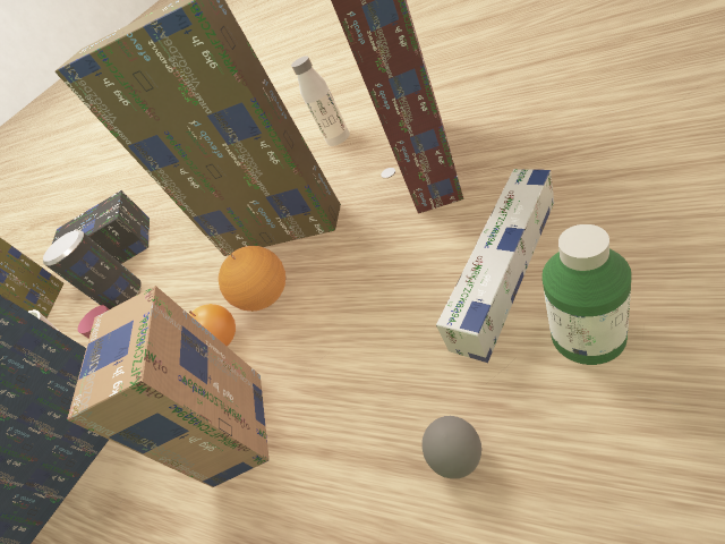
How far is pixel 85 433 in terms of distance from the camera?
1.578 ft

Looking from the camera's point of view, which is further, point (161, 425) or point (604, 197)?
point (604, 197)

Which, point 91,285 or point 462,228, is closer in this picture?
point 462,228

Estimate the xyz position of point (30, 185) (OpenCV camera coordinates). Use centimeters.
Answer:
(-103.3, -26.9, 134.4)

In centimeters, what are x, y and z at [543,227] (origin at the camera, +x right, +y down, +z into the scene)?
(18.8, -4.7, 45.1)

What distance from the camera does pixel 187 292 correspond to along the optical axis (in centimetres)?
63.4

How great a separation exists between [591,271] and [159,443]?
34.6 centimetres

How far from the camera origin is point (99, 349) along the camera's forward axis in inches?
13.23

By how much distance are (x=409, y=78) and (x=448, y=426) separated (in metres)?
0.319

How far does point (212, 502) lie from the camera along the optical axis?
1.313ft

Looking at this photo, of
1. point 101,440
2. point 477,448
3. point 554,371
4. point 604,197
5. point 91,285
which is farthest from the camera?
point 91,285

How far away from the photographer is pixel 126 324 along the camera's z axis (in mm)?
343

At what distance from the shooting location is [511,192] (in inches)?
17.31

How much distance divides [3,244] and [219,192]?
45.4cm

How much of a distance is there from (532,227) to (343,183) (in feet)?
1.050

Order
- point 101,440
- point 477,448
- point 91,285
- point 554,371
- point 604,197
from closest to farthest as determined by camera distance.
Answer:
1. point 477,448
2. point 554,371
3. point 604,197
4. point 101,440
5. point 91,285

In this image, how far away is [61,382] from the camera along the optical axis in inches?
17.91

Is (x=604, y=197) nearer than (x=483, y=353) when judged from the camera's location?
No

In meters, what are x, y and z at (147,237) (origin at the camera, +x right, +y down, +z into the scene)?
(-0.392, -0.063, 0.790)

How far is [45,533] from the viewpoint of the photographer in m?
0.453

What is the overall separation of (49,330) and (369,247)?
355 mm

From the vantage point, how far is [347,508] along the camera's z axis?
1.148ft

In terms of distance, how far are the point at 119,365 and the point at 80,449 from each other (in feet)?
0.821
